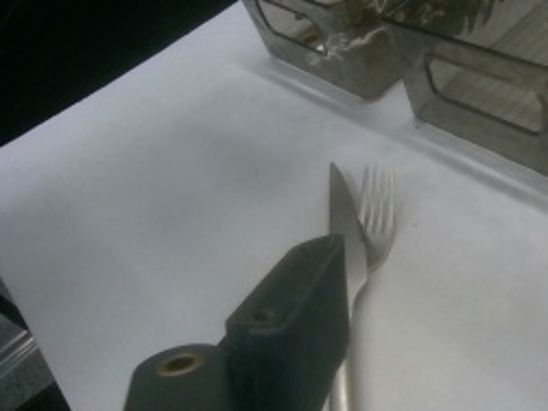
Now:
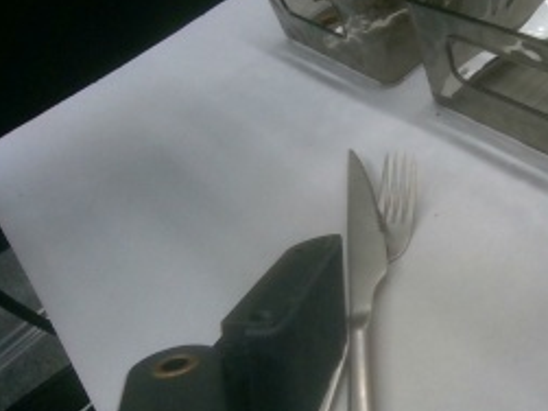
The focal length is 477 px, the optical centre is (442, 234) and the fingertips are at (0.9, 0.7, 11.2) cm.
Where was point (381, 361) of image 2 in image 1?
[361, 367]
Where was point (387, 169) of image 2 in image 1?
[367, 182]
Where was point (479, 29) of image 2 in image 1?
[455, 48]
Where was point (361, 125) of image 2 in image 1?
[342, 139]
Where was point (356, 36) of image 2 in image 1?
[337, 53]
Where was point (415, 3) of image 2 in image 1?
[394, 23]
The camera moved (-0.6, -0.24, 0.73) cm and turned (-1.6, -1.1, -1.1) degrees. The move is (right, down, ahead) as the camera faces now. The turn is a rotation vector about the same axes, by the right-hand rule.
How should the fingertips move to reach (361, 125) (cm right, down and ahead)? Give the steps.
Same point in image 1: (342, 139)
Lens distortion: small
Corrected for the turn = (342, 139) rotated by (1.6, 1.1, 1.1) degrees = (353, 124)
Disparity in x = 353 - 361 = -8 px, too small to triangulate
Estimated depth: about 33.3 cm
Right of the camera = (x - centre x) * depth / focal length = (361 - 442) * 33.3 / 477 = -5.7 cm
Down from the camera = (y - centre y) * depth / focal length = (125 - 234) * 33.3 / 477 = -7.6 cm
From the fingertips = (right, down, depth) - fingertips = (-5.7, -7.6, 33.3) - (0.9, 0.7, 11.2) = (-6.6, -8.3, 22.1) cm
If I closed now, would that point be between the fingertips? no
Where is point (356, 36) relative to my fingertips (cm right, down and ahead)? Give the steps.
Same point in image 1: (337, 53)
Lens distortion: small
Corrected for the turn = (337, 53) rotated by (1.6, 1.1, 1.1) degrees = (349, 36)
Disparity in x = 349 - 356 = -7 px, too small to triangulate
Estimated depth: about 32.9 cm
Right of the camera: about -6.0 cm
Down from the camera: about -13.8 cm
From the fingertips = (right, down, depth) - fingertips = (-6.0, -13.8, 32.9) - (0.9, 0.7, 11.2) = (-6.9, -14.5, 21.7) cm
If I closed now, would that point be between the fingertips? no
